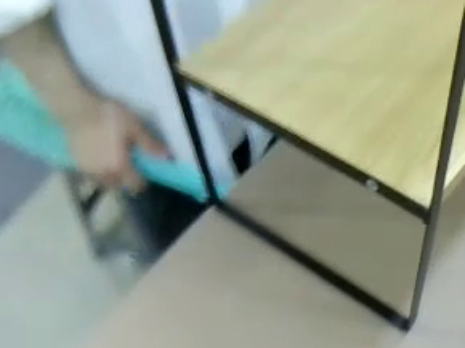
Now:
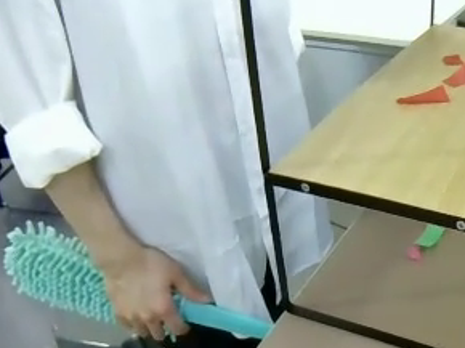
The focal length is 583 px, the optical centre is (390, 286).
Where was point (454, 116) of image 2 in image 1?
[435, 11]
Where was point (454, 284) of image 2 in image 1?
hidden
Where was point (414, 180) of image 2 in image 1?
[338, 105]
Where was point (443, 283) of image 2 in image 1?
hidden
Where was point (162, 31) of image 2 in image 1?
out of view
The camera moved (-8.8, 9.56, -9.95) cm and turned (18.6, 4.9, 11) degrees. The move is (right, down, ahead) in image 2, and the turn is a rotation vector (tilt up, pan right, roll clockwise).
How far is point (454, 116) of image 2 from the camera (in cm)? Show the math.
In image 1: (435, 11)
Lens distortion: too large to triangulate
Estimated depth ≈ 52.3 cm
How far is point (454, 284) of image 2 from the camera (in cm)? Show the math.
In image 1: hidden, so can't triangulate
Estimated depth ≈ 59.5 cm
